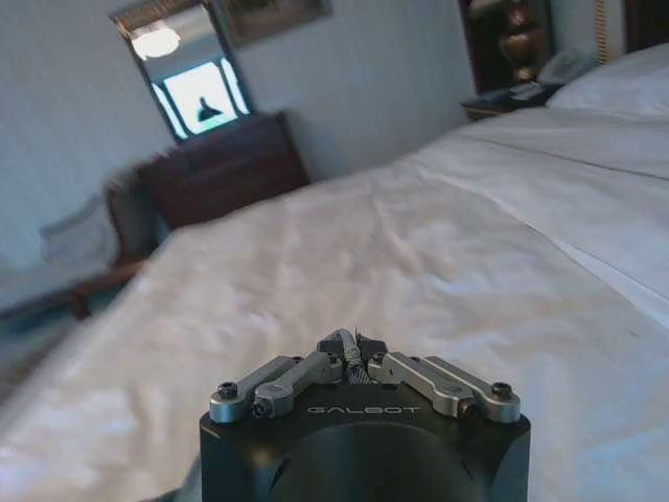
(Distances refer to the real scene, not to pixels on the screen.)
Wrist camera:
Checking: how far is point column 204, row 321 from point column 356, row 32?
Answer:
3.093 meters
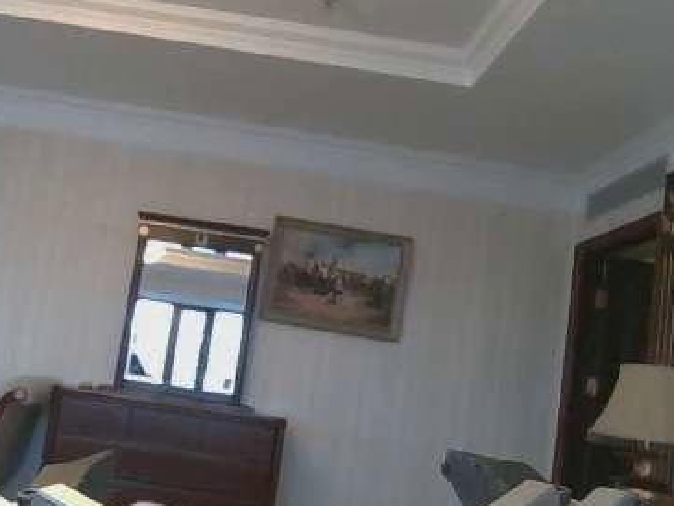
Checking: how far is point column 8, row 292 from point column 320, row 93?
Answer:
2.066 meters
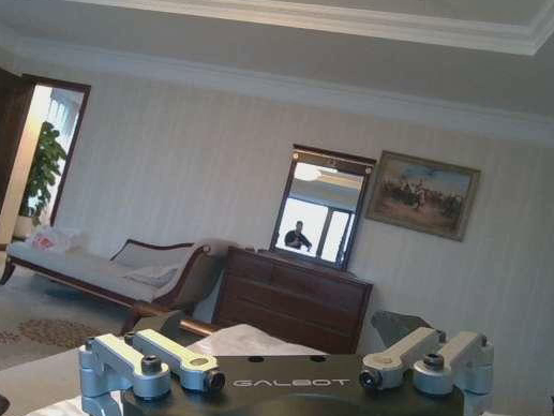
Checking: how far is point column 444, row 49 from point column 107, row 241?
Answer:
3.467 meters
